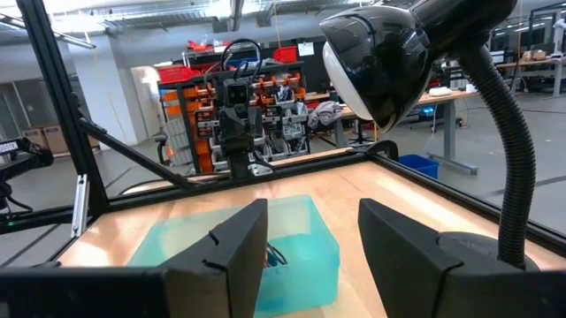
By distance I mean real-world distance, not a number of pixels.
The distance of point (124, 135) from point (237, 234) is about five hundred eighty-three centimetres.
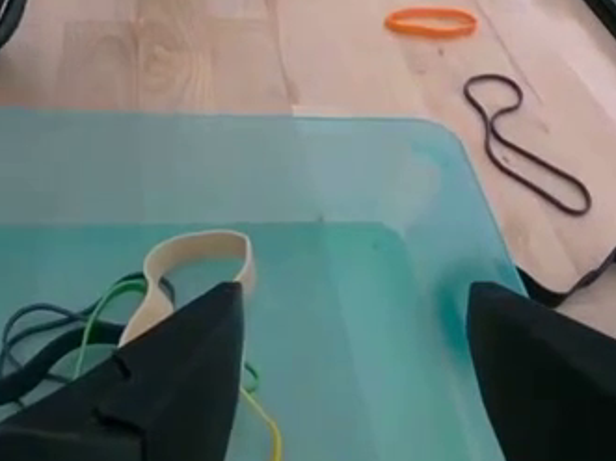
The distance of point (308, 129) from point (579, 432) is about twenty-two centimetres.
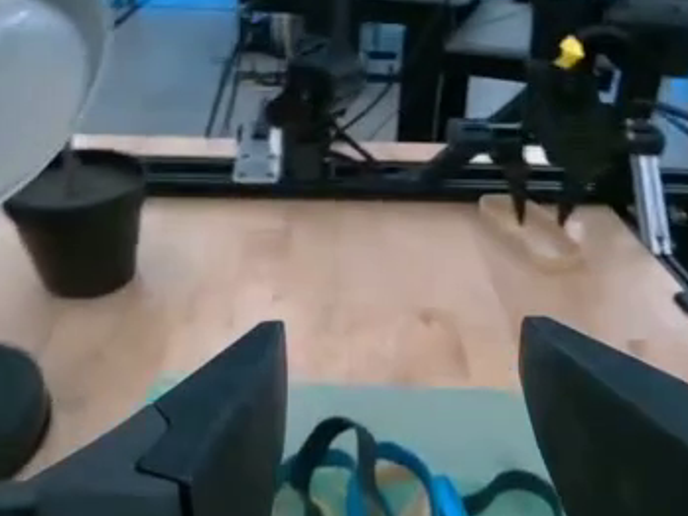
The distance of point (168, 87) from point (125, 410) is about three hundred thirty-six centimetres.
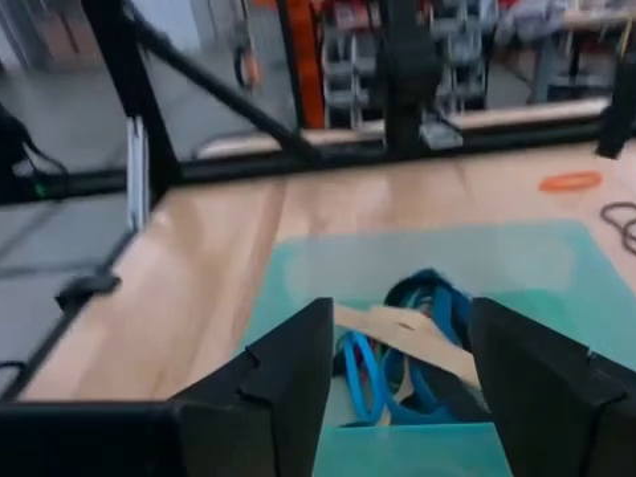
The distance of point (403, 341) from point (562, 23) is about two hundred thirteen centimetres.
